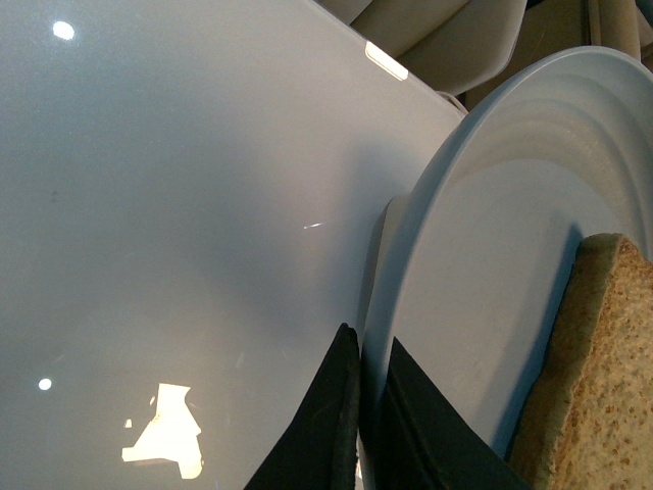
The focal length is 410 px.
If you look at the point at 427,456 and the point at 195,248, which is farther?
the point at 195,248

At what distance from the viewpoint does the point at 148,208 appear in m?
0.371

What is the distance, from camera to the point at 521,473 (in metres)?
0.127

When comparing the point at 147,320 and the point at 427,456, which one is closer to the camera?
the point at 427,456

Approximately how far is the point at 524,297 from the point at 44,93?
0.388 metres

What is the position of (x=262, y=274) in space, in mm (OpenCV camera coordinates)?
(-67, 24, 427)

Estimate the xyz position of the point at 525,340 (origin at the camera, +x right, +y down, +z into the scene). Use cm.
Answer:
(6.9, 3.1, 14.0)

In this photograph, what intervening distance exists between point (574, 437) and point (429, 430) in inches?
3.44

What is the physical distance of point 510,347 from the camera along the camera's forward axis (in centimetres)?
13.6

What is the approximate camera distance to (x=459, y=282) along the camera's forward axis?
12.3 centimetres

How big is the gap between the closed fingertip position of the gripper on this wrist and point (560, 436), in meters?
0.075

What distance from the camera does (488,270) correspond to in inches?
5.14

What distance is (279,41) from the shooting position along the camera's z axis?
0.478 m

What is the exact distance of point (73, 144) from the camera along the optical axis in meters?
0.342

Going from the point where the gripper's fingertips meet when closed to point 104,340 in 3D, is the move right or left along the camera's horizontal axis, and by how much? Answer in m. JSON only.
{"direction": "left", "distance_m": 0.194}

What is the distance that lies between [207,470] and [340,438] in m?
0.368

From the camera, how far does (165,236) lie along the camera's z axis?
0.377 m

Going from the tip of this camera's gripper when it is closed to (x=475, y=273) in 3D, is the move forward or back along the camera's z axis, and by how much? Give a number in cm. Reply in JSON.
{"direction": "forward", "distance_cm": 2.6}

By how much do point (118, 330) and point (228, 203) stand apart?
156mm

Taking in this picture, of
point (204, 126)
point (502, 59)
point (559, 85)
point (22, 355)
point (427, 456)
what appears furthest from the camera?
point (502, 59)

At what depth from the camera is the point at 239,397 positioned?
15.62 inches

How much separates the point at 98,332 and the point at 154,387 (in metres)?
0.068

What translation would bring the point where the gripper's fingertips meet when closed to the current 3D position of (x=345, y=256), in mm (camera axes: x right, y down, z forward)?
(14, -14, 388)

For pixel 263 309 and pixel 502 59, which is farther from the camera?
pixel 502 59

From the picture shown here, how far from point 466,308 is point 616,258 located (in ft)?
0.238

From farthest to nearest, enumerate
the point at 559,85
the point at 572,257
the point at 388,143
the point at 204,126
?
the point at 388,143 > the point at 204,126 > the point at 572,257 > the point at 559,85

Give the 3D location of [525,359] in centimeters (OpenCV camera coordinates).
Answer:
(6.9, 3.8, 14.0)
